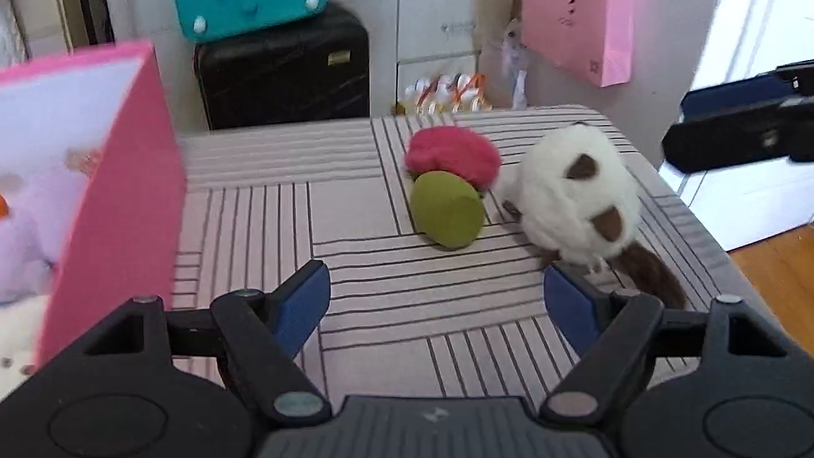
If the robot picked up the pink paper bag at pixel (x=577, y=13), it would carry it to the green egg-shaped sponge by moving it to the left in the frame.
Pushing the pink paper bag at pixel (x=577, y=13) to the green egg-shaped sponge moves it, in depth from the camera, closer
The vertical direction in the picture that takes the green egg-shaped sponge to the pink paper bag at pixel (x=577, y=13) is up.
